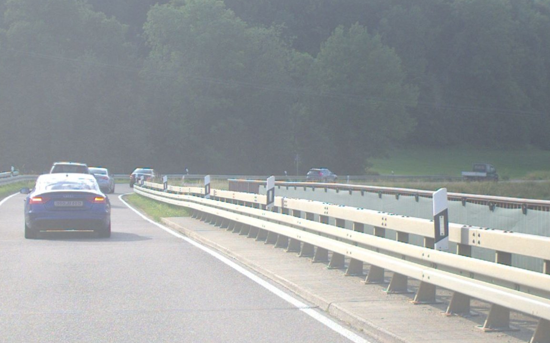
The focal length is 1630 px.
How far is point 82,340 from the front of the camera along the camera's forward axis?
517 inches

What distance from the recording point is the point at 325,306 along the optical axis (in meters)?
16.2

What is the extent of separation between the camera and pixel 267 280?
1924 centimetres

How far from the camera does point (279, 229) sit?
2930 cm

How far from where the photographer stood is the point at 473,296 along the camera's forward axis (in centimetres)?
1486

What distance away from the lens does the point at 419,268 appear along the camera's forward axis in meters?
17.4

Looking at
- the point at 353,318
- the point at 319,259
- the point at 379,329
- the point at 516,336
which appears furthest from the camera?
the point at 319,259

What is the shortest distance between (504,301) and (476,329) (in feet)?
2.10

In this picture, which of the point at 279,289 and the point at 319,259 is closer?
the point at 279,289

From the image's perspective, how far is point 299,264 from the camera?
2063 centimetres

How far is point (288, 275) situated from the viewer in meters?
19.8

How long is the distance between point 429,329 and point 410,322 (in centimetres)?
58

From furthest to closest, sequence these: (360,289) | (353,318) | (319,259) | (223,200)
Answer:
(223,200) > (319,259) > (360,289) > (353,318)

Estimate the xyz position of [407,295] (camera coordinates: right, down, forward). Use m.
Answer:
(1.29, 1.20, 15.94)

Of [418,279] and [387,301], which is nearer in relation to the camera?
[387,301]

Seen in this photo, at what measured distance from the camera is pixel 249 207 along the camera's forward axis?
1227 inches

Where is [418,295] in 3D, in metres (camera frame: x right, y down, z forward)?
(1.40, 1.21, 15.97)

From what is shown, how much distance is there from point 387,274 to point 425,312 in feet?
14.0

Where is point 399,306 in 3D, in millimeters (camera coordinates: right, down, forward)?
(1132, 1222, 14863)

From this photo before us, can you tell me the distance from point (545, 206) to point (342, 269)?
13.5ft

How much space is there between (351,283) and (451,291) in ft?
5.04

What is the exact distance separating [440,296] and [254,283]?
3.50 m

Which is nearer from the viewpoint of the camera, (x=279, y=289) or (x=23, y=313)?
(x=23, y=313)
